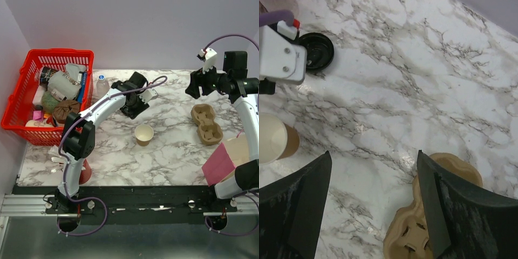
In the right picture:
Input: How far is the pulp carrier at pixel 403,224 from where the picture was taken? Tell me briefly.
Output: Depth: 361 mm.
Input: How far is the spot at 432,174 from where the picture was taken? Tell me briefly.
Output: Depth: 106 mm.
Input: How far is the spot at 290,65 from where the picture was taken? Tell me briefly.
Output: Depth: 222 mm.
Input: How far is the spot at 436,49 from where the picture was taken? Tell me briefly.
Output: Depth: 471 mm.
Input: How far is the spot at 497,32 from where the picture was taken? Tell me briefly.
Output: Depth: 478 mm.
Input: How far is the spot at 267,75 from where the picture was taken? Tell me briefly.
Output: Depth: 215 mm.
Input: I want to know how far the spot at 339,249 is from the camera. Tell me briefly.
Output: About 413 mm.
Input: Is the spot at 459,83 nearer than 300 mm to the camera or not? Write 1 for yes and 0 for no.
Output: 0
